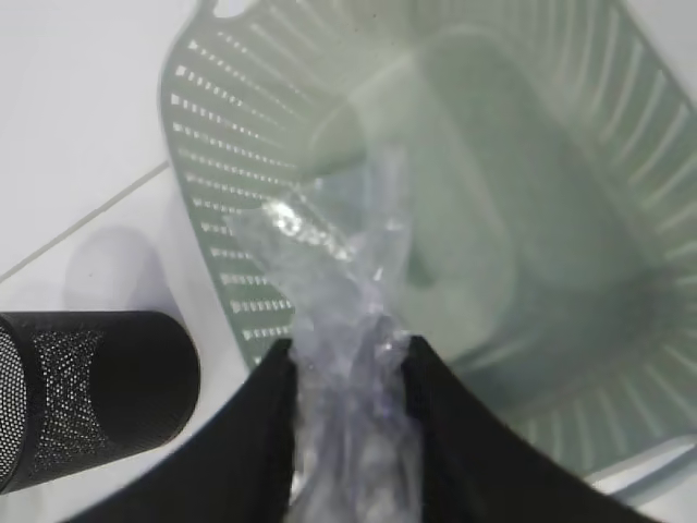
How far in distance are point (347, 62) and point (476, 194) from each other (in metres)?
0.094

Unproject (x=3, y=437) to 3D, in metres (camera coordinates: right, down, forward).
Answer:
(-0.136, 0.077, 0.211)

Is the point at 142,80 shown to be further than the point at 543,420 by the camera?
Yes

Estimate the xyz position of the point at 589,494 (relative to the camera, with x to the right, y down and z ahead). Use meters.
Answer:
(0.029, 0.030, 0.065)

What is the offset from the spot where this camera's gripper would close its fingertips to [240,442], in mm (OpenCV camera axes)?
(-15, 4, -43)

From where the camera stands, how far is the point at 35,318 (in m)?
0.243

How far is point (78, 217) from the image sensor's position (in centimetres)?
36.6

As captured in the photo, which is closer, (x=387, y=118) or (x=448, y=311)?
(x=448, y=311)

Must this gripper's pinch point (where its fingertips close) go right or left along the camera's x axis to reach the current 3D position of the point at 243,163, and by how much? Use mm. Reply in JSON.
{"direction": "left", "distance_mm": 52}

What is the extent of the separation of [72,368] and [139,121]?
176 mm

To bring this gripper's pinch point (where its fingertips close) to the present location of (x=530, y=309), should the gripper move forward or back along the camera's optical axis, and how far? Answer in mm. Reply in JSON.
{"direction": "forward", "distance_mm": 111}

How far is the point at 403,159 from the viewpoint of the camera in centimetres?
26.5

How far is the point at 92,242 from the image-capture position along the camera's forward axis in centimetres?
35.7

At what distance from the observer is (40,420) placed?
0.219m

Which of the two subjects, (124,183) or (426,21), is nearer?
(426,21)

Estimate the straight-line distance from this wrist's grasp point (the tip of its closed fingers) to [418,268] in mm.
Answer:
139

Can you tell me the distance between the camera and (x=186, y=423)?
0.308 m

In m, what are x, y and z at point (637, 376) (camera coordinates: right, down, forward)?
(0.114, 0.054, 0.214)

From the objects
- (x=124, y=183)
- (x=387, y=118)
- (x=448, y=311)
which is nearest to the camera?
(x=448, y=311)

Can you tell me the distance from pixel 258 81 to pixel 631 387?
21.3cm

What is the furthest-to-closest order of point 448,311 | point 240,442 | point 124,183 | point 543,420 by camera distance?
point 124,183 > point 448,311 > point 543,420 > point 240,442

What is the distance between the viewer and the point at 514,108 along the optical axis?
0.800ft

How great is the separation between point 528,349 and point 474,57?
0.448ft

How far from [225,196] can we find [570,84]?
16.4cm

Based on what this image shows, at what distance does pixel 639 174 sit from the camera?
0.220 metres

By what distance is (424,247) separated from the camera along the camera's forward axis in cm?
25.5
